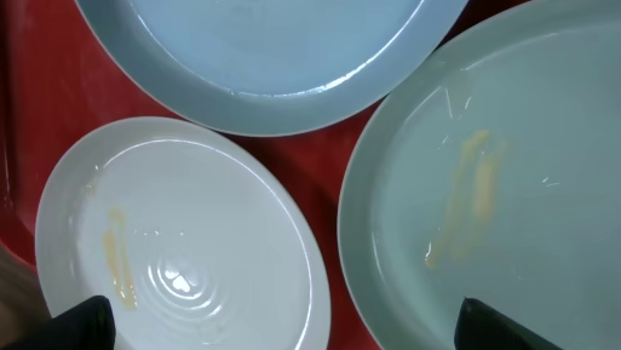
In this image, which is closer: the surface at 40,349 or the surface at 478,58?
The surface at 40,349
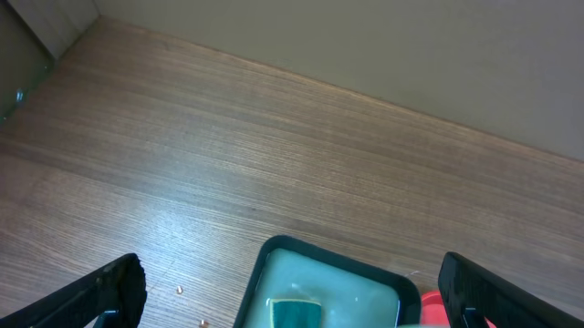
In this image, which is closer: the surface at 89,103 or the surface at 163,260?
The surface at 163,260
